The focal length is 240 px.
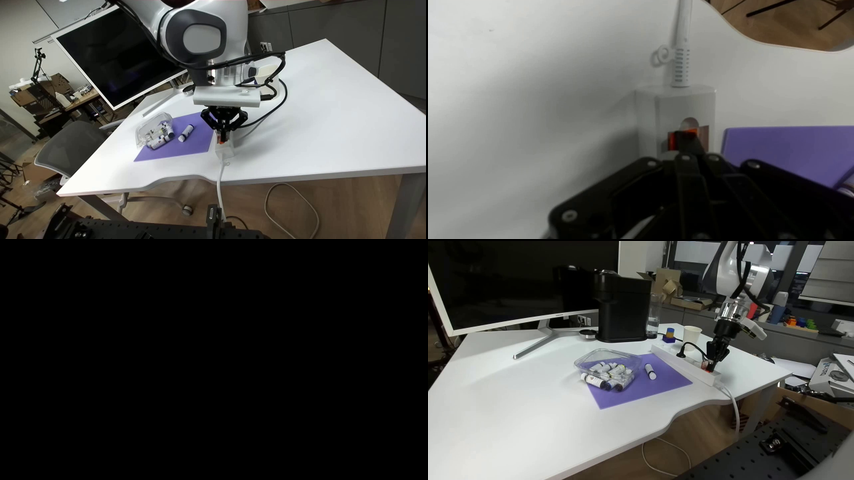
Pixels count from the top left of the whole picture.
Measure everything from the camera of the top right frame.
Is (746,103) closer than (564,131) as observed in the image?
No

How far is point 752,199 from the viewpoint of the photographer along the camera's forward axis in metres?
0.09

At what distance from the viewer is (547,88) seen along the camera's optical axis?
16.6cm

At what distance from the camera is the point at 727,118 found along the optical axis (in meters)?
0.23

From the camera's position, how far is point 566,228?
8.0 centimetres

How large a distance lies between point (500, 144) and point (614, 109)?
8.1 centimetres

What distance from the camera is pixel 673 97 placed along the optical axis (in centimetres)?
16.3

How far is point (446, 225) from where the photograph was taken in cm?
16.2

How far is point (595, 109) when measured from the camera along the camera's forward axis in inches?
7.13

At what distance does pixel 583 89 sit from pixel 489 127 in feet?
0.21

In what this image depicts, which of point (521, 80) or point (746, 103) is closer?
point (521, 80)

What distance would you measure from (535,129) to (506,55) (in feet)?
0.17

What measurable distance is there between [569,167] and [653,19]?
0.13 m

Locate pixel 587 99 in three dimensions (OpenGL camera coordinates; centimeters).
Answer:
(-3.9, 1.5, -17.7)

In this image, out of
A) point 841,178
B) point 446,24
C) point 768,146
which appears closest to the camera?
point 446,24

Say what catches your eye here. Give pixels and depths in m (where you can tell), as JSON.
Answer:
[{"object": "white cable", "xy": [685, 23]}, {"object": "partly hidden red-orange switch", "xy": [672, 142], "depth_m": 0.166}]

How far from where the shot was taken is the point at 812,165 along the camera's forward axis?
11.64 inches

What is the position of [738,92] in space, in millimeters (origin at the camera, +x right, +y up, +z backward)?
(90, 26, -227)
